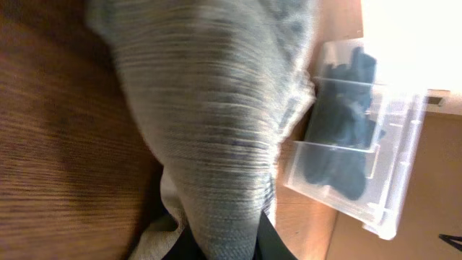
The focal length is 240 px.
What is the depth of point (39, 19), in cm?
8.8
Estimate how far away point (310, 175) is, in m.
0.34
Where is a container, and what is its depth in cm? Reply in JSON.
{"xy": [350, 163], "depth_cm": 30.6}
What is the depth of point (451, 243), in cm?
61.7
